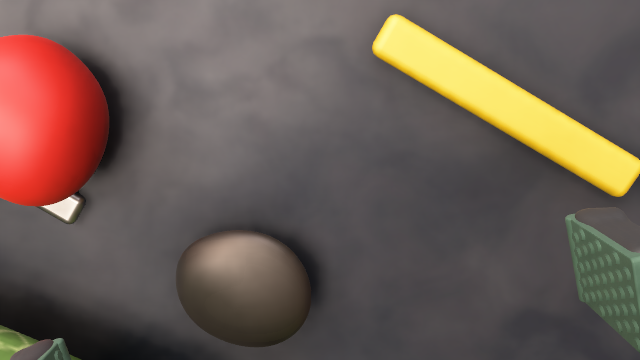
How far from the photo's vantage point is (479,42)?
0.793 feet

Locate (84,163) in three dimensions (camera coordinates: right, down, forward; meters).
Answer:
(-0.083, -0.006, 0.214)

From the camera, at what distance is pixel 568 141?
0.791 ft

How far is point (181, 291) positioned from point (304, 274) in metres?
0.051

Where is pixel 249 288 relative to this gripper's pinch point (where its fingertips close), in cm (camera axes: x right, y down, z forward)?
(-2.7, 0.5, 7.2)

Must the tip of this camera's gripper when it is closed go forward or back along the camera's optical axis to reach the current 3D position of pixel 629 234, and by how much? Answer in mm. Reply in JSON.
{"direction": "back", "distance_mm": 30}

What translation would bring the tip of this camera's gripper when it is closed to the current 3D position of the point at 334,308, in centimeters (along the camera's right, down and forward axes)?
(0.7, 1.9, 10.0)

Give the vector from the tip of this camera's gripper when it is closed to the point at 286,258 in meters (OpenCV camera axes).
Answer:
(-0.013, -0.007, 0.073)

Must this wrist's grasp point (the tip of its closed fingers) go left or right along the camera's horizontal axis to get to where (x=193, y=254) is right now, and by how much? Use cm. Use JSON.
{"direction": "left", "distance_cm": 5.0}

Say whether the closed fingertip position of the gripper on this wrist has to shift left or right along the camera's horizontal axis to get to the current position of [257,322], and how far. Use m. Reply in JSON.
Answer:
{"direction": "left", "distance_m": 0.025}

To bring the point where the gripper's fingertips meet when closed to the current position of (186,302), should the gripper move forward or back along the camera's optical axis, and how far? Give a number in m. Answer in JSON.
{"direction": "forward", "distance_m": 0.084}

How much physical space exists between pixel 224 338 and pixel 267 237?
0.050m

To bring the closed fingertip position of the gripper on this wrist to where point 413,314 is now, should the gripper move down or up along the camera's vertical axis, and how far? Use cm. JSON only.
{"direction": "down", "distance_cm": 2.1}

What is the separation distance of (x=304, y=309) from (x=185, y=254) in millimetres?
53

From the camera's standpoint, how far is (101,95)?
8.90 inches

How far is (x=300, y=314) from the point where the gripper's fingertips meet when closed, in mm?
84

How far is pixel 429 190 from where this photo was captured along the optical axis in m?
0.255

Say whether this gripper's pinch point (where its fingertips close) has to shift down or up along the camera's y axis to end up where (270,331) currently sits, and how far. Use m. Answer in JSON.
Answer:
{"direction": "down", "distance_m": 0.024}

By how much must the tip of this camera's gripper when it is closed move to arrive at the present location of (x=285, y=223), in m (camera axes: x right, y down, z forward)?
(-0.014, -0.019, 0.092)

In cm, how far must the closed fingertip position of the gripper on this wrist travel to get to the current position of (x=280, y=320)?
8.3
